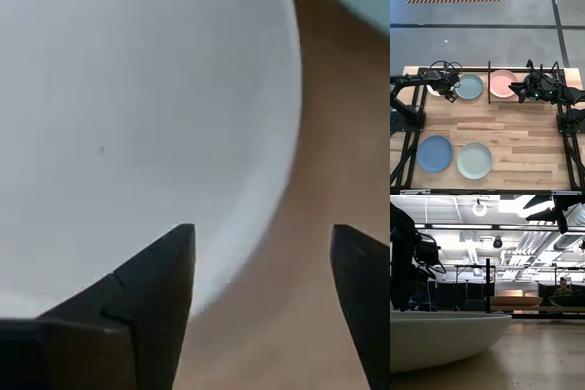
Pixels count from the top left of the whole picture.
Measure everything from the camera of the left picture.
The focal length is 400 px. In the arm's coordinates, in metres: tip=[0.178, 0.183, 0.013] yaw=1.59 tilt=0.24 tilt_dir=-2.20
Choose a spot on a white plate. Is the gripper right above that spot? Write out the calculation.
White plate: at (60, 110)
Spot straight below the gripper: (275, 219)
Error right in the picture ~ -0.078 m
Error up in the picture ~ 0.035 m
Picture right, in the arm's axes = (cos(yaw), sin(yaw)) = (cos(1.59), sin(1.59)) = (-0.019, 1.000)
Picture up, in the arm's axes = (-sin(yaw), cos(yaw)) = (-1.000, -0.019)
Move = error right * picture right + error up * picture up = -0.078 * (-0.019, 1.000) + 0.035 * (-1.000, -0.019) = (-0.034, -0.079) m
Target = tip + move = (0.178, 0.183) + (-0.034, -0.079) = (0.144, 0.104) m
Length of the move = sqrt((-0.034)**2 + (-0.079)**2) = 0.086 m
Lined up (within 0.02 m)? 0.086 >= 0.02, so no
